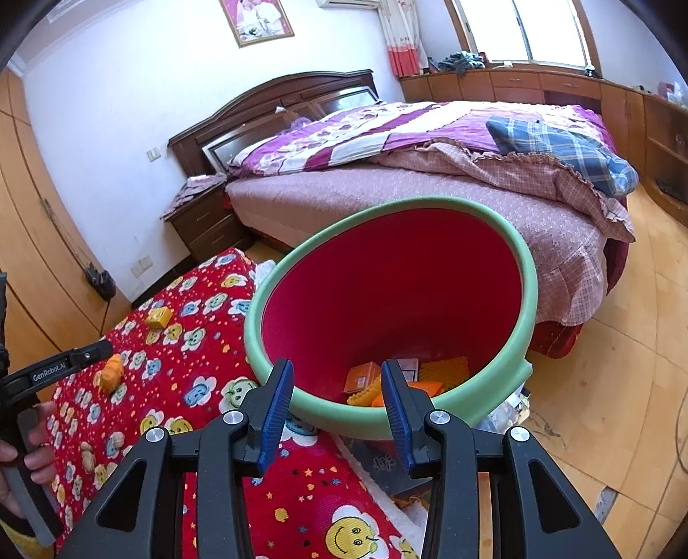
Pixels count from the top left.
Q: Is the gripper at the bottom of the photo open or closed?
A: The gripper is open, with a gap between its two fingers.
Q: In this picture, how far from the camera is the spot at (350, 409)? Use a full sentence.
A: The spot at (350, 409) has a depth from the camera of 13.8 centimetres.
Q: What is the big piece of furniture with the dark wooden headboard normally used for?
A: It is a bed, normally used for sleeping.
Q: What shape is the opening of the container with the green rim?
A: Its opening is round.
